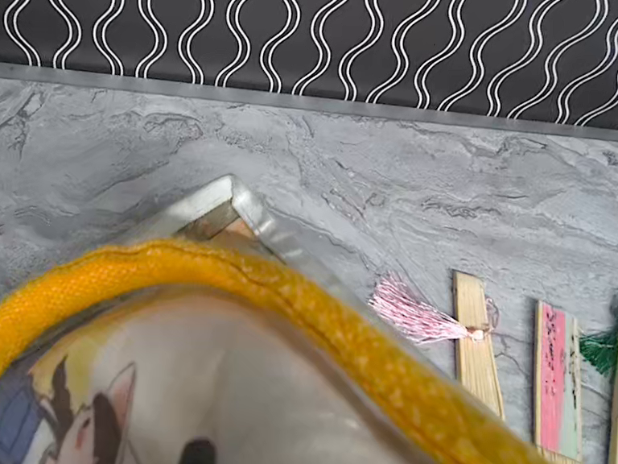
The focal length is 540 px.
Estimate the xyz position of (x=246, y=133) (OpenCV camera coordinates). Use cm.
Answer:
(-6.1, -8.7, 48.9)

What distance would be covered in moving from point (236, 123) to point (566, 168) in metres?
0.335

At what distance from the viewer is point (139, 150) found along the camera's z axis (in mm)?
450

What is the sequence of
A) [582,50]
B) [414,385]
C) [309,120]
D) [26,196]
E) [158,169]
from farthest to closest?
[582,50], [309,120], [158,169], [26,196], [414,385]

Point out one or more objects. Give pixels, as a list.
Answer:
- yellow handle (312, 304)

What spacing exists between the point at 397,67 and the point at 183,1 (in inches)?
8.78

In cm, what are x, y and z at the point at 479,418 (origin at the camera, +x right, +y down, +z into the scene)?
(2.6, 2.7, 9.4)

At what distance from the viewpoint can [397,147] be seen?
53.4cm

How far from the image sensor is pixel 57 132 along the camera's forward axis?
43.3 cm

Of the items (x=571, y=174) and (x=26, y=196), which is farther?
(x=571, y=174)

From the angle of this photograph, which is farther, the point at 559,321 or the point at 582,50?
the point at 582,50

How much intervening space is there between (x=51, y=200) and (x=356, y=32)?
0.311 metres

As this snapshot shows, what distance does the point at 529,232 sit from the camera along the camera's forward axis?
0.522 meters

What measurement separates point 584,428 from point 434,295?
12.9 cm

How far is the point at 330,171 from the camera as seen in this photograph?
494 mm

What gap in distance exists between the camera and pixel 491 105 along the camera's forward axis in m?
0.609

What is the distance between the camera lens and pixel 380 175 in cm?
50.9

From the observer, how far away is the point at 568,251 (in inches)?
20.58
